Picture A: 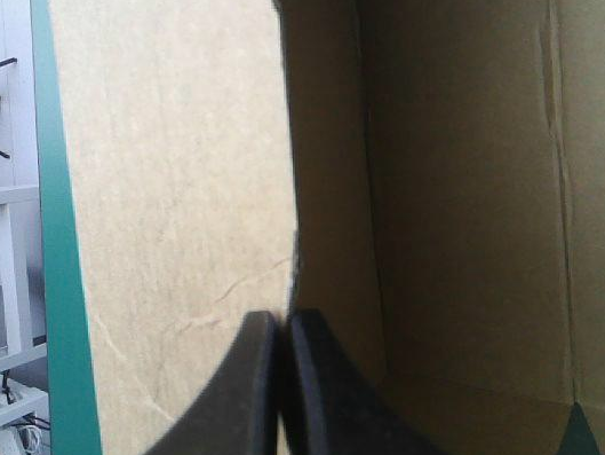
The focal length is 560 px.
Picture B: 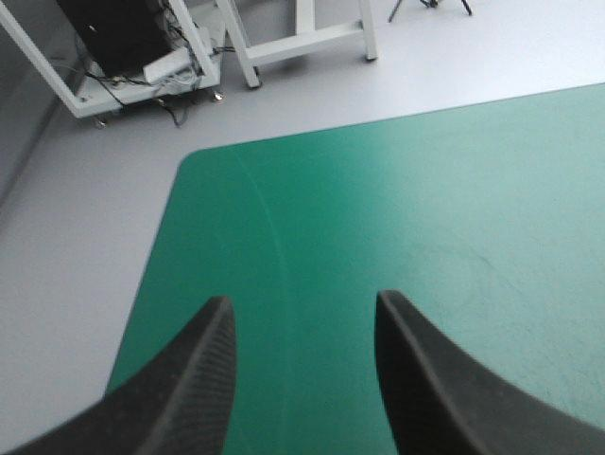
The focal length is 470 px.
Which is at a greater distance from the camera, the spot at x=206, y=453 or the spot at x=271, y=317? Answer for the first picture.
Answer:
The spot at x=271, y=317
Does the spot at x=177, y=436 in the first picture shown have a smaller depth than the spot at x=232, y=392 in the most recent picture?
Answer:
Yes
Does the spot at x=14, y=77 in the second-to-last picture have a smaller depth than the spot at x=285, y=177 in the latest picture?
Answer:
No
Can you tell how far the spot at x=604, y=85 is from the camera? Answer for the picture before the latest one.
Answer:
Roughly 23.4 centimetres
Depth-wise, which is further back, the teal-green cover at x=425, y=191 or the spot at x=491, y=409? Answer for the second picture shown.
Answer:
The teal-green cover at x=425, y=191
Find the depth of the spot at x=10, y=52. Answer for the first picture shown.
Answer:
Roughly 207.0 centimetres
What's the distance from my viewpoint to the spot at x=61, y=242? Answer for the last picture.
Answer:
Roughly 189.3 centimetres
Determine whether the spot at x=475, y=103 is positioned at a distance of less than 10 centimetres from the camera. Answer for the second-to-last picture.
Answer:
No
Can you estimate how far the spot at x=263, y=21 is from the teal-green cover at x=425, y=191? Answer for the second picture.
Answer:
Roughly 233.5 centimetres
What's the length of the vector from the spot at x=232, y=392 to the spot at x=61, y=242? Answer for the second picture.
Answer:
Roughly 201.4 centimetres
